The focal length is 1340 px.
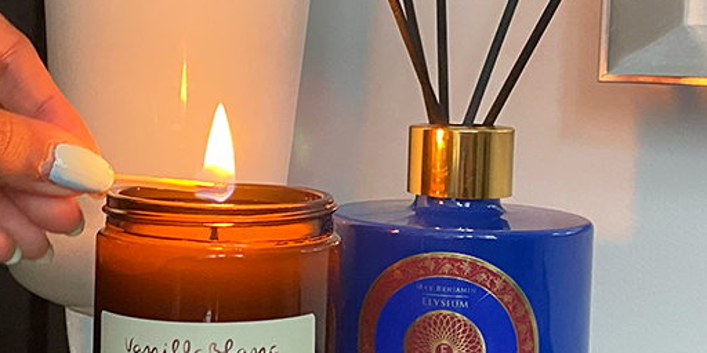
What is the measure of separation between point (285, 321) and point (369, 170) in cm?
29

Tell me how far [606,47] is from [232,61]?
176mm

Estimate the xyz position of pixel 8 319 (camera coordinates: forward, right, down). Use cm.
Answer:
(76, -20, 8)

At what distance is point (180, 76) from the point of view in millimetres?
635

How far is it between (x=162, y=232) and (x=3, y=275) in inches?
11.9

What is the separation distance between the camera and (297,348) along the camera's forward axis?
1.59 feet

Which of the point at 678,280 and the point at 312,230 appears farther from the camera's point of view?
the point at 678,280

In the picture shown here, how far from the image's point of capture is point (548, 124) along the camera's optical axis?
0.69 m

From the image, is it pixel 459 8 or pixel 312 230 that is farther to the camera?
pixel 459 8

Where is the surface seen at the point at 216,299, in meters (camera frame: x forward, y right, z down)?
(0.47, -0.05, 0.04)

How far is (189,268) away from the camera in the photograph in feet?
1.54

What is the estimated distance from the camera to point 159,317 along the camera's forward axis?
0.47m

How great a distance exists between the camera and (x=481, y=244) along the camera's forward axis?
543 millimetres

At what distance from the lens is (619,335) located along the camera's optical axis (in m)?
0.68

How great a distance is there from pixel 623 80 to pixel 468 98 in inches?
4.5

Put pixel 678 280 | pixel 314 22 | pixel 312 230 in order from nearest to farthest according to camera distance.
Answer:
pixel 312 230 < pixel 678 280 < pixel 314 22

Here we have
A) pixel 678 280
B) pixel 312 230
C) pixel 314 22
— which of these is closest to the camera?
pixel 312 230

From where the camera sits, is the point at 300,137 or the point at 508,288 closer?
the point at 508,288

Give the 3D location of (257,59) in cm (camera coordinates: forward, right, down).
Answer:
(65, -5, -6)

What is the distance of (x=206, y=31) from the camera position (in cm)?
64

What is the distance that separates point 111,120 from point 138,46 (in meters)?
0.04

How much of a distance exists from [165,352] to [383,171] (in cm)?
31

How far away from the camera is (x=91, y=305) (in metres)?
0.65
